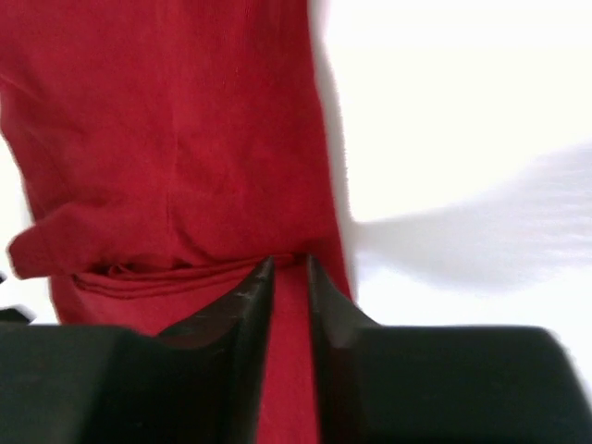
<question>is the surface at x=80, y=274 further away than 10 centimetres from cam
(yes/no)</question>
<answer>Yes.</answer>
